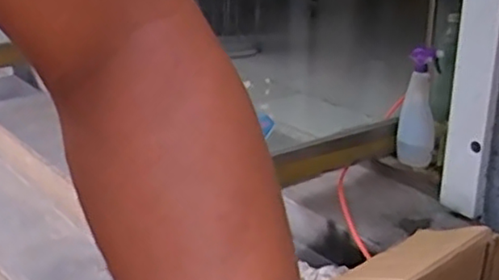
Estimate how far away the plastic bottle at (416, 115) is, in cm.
159.6
